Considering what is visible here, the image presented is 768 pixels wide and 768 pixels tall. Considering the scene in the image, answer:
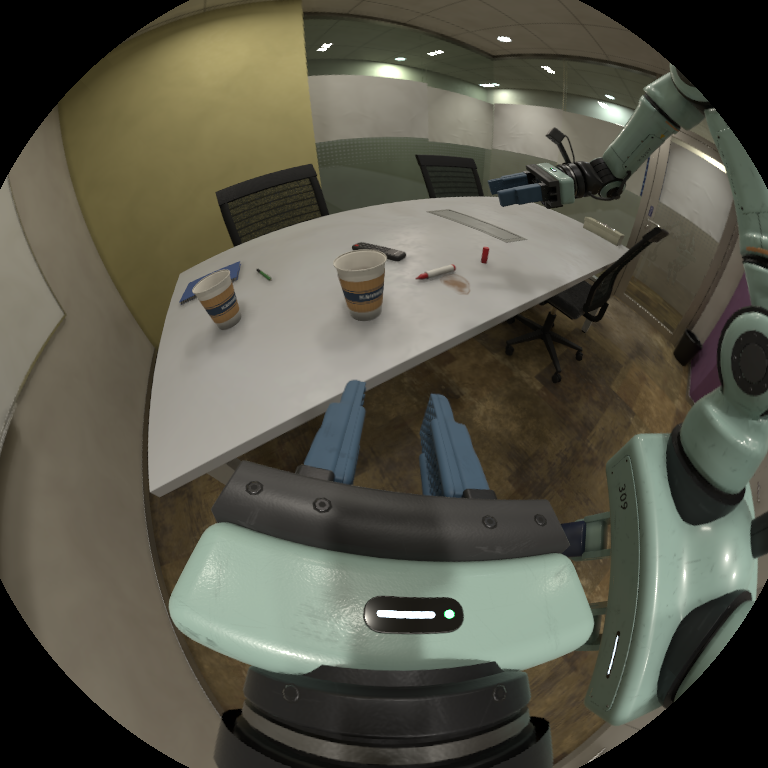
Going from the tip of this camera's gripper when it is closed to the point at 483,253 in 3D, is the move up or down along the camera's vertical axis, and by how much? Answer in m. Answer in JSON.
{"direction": "up", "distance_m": 0.363}

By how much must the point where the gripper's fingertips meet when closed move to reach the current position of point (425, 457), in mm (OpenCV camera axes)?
(15, 24, -24)

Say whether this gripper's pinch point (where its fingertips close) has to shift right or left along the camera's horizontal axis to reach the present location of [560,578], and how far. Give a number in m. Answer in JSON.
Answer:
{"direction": "right", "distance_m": 0.037}

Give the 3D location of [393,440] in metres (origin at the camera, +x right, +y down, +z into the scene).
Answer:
(0.042, 0.251, 1.132)

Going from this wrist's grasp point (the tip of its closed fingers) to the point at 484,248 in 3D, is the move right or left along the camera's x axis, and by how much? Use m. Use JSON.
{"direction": "right", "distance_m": 0.260}

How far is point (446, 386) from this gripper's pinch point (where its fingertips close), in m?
1.20

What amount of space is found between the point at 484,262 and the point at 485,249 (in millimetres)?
39

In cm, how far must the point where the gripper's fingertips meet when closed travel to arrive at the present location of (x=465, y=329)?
34.0

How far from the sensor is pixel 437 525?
0.183 ft

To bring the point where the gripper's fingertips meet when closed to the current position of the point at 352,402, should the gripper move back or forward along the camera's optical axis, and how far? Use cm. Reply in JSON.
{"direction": "back", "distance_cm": 3.1}

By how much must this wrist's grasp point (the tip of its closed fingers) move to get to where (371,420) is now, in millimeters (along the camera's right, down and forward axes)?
(-64, 156, 1050)

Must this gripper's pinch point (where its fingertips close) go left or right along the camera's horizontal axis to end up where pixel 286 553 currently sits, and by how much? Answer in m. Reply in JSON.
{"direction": "left", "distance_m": 0.026}

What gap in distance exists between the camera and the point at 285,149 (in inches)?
49.82

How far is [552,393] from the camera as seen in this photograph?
4.057 feet

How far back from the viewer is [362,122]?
1.49 m

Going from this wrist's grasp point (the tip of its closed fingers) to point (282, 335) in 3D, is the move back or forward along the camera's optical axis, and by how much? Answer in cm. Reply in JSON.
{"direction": "forward", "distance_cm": 30.5}

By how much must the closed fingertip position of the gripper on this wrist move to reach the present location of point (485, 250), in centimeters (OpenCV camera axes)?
(26.3, -36.8, 43.6)

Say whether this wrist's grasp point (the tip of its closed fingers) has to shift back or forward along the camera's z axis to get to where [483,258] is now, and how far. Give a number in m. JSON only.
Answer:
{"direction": "forward", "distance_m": 0.457}
